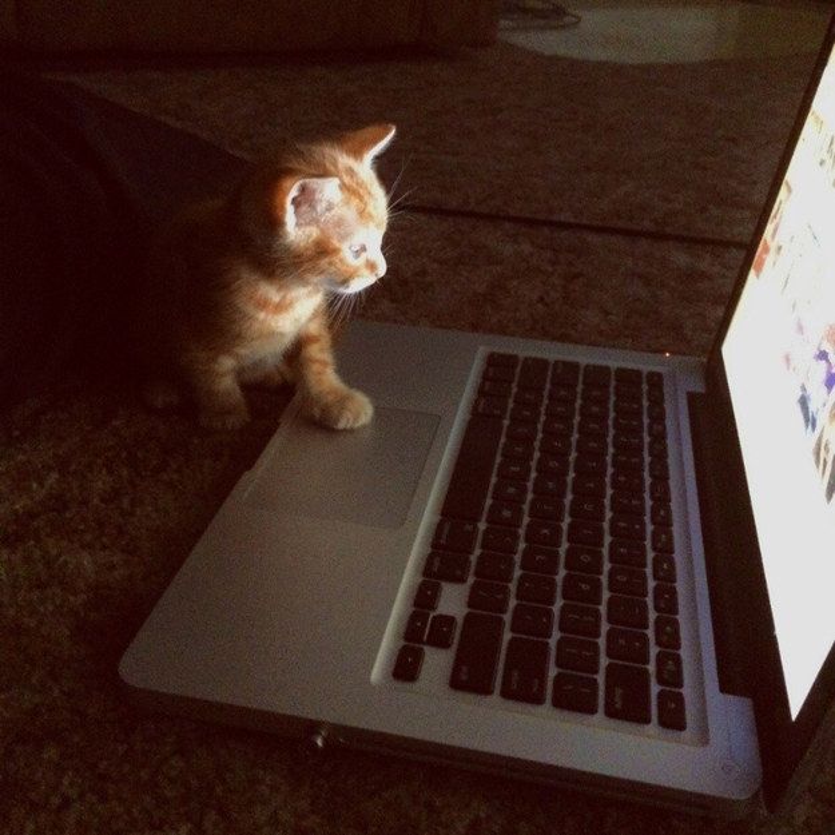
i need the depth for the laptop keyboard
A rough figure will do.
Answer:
Around 595 millimetres.
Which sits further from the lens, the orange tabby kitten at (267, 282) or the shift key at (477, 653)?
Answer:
The orange tabby kitten.
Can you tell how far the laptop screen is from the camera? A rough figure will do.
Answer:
Around 585 millimetres.
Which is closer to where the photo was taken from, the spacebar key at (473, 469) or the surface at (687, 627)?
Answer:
The surface at (687, 627).
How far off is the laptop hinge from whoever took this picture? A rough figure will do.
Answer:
Around 597 millimetres.
